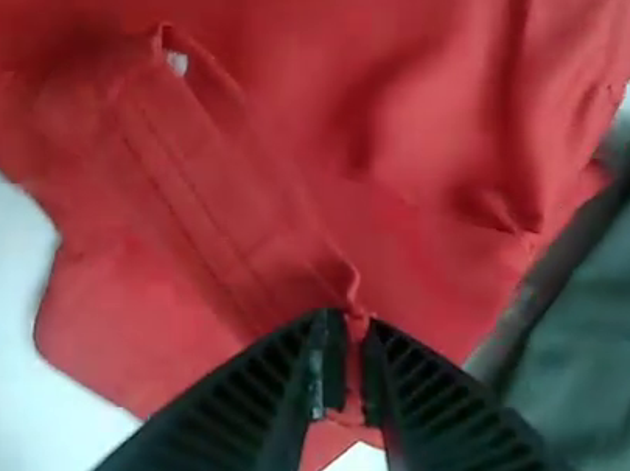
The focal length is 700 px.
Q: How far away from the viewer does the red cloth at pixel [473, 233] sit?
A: The depth is 20.9 cm.
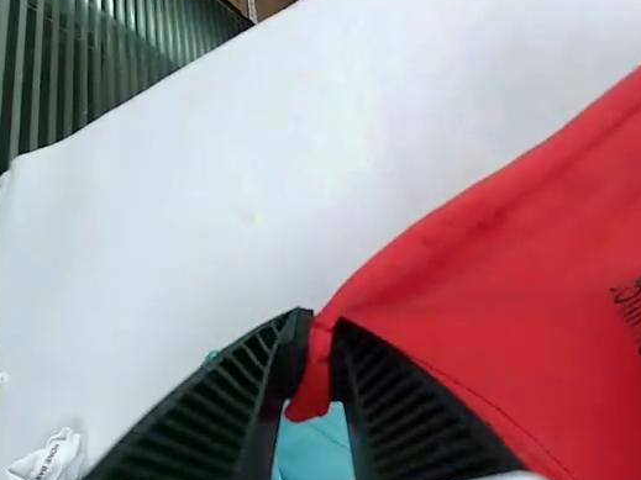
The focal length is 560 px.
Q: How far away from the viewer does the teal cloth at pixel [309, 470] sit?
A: The depth is 29.7 cm.
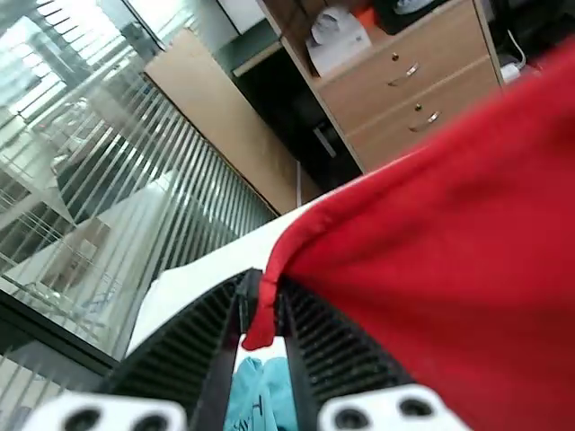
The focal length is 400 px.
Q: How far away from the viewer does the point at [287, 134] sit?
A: The depth is 204.7 cm.
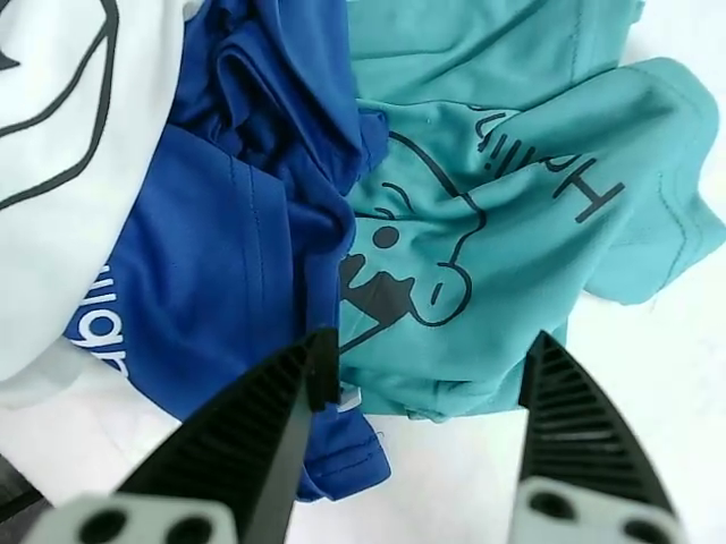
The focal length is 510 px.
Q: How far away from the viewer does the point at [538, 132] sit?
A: The depth is 19.5 cm.
